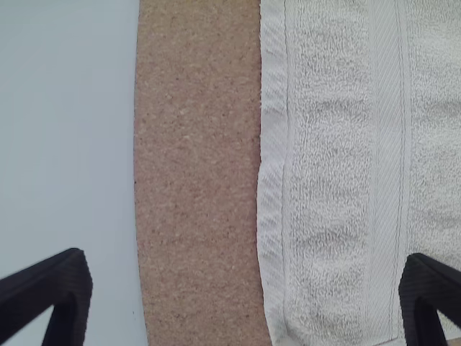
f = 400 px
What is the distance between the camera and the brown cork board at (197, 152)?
around 0.208 meters

